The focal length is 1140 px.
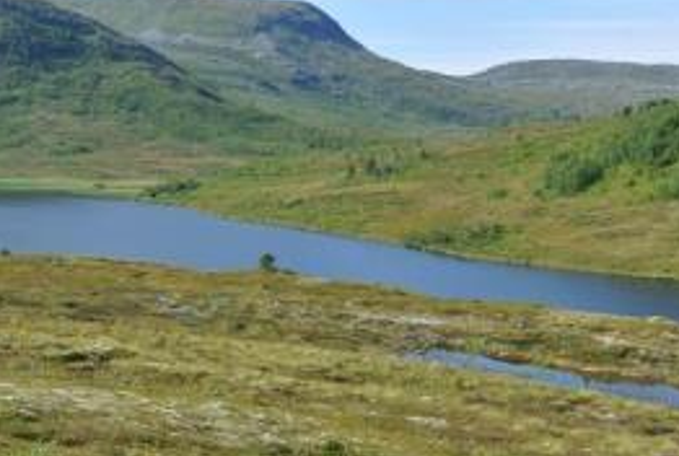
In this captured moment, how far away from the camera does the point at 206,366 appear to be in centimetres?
7779

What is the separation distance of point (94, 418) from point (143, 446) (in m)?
5.14

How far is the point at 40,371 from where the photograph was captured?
69081mm

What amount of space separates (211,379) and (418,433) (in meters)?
14.9

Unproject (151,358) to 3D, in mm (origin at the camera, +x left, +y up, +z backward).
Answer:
(13003, -9097, -78472)

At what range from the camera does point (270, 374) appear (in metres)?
79.2

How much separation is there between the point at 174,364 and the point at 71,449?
29.1 m

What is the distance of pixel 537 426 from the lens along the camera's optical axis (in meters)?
73.6

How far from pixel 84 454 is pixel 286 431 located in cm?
1467

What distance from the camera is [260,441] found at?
56.7 metres

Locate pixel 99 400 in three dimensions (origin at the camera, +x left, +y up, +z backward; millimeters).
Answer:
(12826, -9243, -60452)

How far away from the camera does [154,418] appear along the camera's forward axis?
2288 inches

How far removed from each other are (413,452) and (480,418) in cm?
1607

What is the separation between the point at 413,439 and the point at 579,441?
12.1m

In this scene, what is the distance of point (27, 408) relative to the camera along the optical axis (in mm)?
55650

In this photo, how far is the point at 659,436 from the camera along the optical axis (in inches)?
3020

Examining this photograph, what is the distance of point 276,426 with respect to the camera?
60418 mm

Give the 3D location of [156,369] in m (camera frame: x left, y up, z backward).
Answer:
(12.09, -9.39, -75.01)
